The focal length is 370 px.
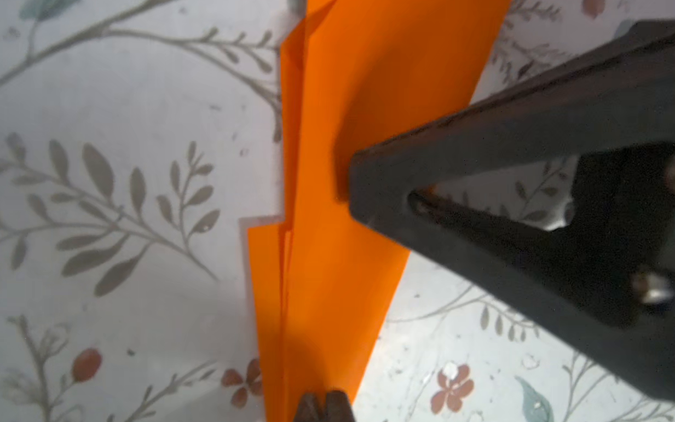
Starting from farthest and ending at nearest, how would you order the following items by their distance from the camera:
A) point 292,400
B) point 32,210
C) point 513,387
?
point 513,387 > point 292,400 > point 32,210

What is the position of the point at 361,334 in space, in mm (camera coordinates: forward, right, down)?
(108, 7, 34)

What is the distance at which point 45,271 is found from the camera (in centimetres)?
8.1

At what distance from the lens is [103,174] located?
8.2 cm

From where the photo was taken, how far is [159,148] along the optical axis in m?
0.09

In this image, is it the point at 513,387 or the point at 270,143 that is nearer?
the point at 270,143

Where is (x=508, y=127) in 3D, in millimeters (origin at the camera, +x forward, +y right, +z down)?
(72, 33, -15)

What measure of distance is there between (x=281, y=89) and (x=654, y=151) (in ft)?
0.26

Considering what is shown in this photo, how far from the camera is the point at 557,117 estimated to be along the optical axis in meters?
0.07

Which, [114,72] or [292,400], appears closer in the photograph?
[114,72]

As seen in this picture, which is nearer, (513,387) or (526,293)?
(526,293)

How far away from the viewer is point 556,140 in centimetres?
6.9

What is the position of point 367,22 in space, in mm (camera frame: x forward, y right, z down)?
(97, 8, -47)

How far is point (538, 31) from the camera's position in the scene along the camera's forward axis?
0.385ft

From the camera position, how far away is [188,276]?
0.09 metres

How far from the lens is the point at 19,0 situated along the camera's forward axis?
73 millimetres

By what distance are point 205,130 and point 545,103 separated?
0.242ft

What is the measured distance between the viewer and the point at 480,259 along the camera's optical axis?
3.37 inches

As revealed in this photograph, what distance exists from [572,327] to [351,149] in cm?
6.4

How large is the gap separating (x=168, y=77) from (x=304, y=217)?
0.04m

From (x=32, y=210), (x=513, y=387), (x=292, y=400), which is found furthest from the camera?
(x=513, y=387)

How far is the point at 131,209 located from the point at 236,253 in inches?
1.03

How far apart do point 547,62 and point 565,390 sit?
0.370ft
